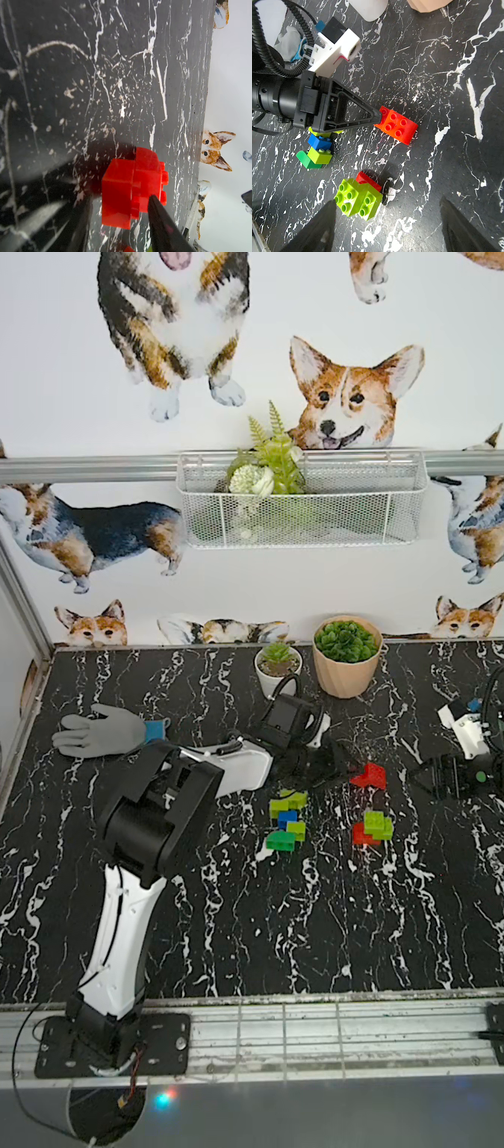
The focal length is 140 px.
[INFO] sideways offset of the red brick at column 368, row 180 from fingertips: Left: 33mm.
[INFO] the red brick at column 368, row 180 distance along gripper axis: 103mm.
